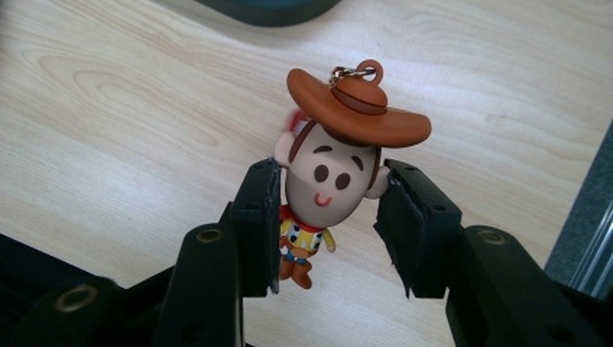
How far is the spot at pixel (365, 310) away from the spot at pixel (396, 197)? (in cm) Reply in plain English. Straight line: 18.6 cm.
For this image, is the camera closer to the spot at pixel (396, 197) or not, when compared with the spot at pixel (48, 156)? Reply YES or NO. YES
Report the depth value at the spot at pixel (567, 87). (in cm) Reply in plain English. 24.5 cm or so.
